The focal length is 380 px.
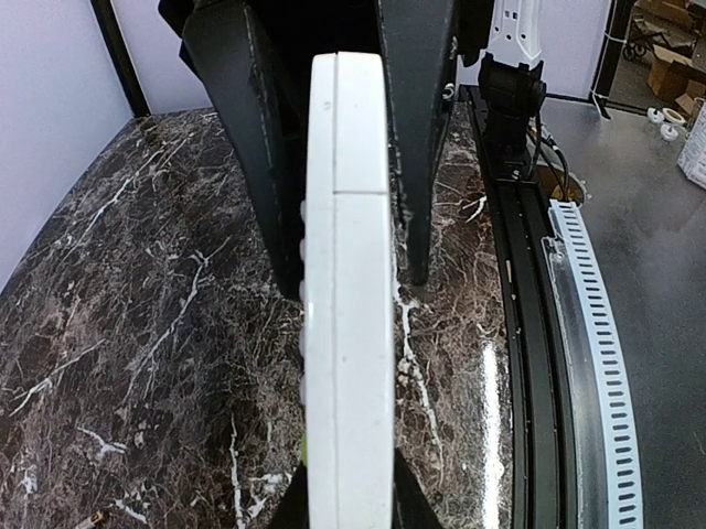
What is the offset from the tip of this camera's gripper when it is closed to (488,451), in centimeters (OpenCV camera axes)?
(11.5, 9.8, 17.6)

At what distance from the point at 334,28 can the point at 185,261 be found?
1.259ft

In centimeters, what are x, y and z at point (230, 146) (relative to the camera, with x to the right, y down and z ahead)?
(-18.6, -19.6, 58.0)

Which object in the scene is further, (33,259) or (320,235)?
(33,259)

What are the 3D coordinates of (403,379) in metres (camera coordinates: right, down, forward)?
(0.052, 0.099, 0.317)

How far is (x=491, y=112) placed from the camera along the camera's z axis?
1.559 feet

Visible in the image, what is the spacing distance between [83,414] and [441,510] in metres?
0.353

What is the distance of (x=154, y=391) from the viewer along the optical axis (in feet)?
1.061

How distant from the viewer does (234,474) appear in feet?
0.896

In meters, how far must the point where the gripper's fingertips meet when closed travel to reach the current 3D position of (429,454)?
0.216

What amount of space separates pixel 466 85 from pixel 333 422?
0.755 metres

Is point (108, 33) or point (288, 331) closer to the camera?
point (288, 331)

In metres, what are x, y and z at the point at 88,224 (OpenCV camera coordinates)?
(-0.397, -0.065, 0.496)

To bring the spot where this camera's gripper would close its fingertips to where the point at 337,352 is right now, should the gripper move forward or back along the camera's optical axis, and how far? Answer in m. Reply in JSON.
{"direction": "back", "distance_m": 0.032}

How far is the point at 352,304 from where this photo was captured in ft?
0.202

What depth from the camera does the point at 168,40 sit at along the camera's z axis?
65.7cm

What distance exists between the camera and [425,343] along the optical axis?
1.106ft

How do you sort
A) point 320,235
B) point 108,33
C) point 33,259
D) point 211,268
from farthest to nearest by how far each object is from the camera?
1. point 108,33
2. point 33,259
3. point 211,268
4. point 320,235

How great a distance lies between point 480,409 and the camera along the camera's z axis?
0.958 ft

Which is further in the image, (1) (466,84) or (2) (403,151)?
(1) (466,84)

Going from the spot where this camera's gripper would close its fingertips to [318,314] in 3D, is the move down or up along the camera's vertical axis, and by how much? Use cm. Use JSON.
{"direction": "up", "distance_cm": 4.6}

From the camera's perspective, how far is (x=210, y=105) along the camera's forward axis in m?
0.779

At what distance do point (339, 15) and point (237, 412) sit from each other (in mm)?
310

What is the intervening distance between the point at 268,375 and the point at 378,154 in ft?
0.983

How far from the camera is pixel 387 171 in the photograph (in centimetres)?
6.6

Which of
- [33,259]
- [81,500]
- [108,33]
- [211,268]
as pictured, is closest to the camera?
[81,500]

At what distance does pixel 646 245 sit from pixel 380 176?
1.621 feet
